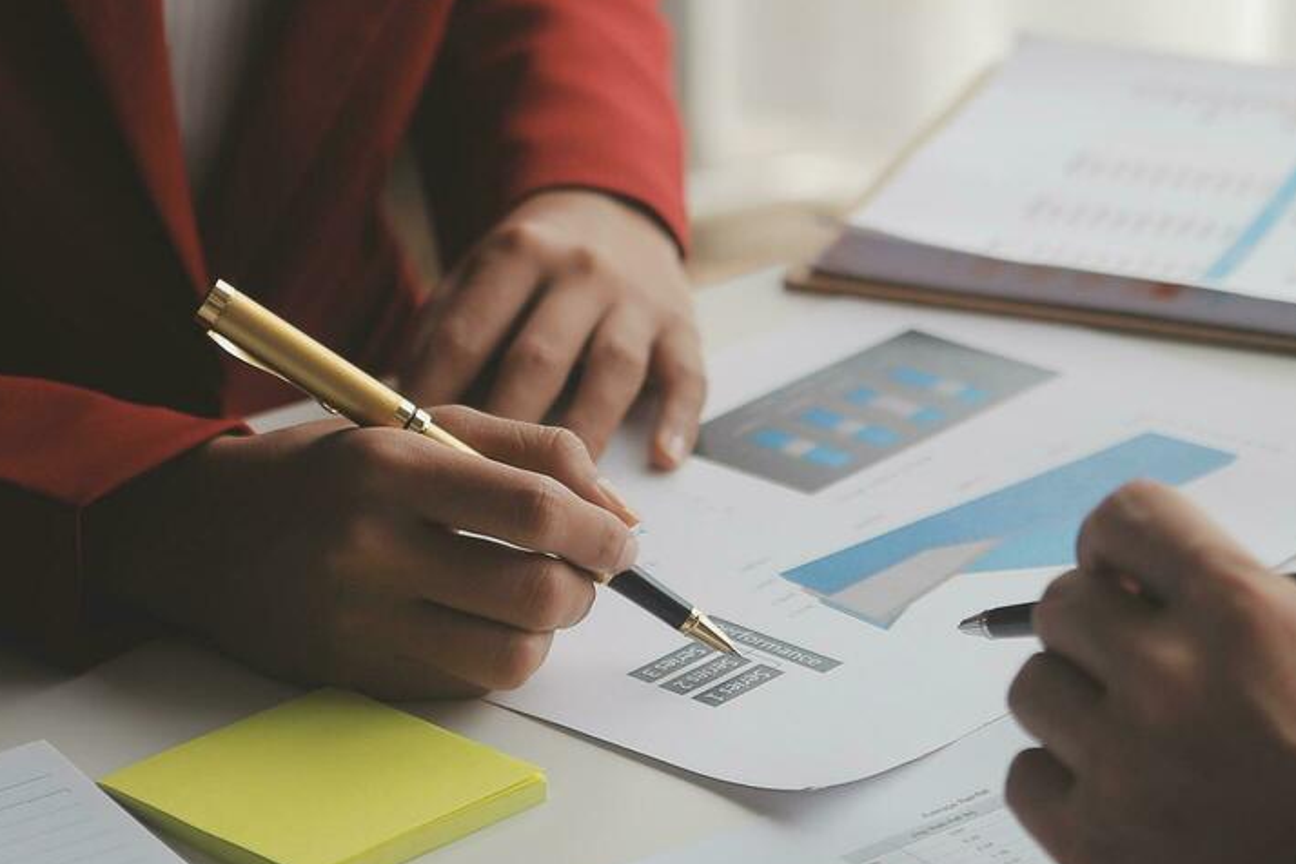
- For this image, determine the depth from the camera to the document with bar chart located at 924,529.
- The depth of the document with bar chart located at 924,529 is 35.4 inches.
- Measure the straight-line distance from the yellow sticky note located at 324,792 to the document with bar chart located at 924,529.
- A straight line from the yellow sticky note located at 324,792 to the document with bar chart located at 924,529 would be 7.3 inches long.
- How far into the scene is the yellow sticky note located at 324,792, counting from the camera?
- The yellow sticky note located at 324,792 has a depth from the camera of 31.0 inches.
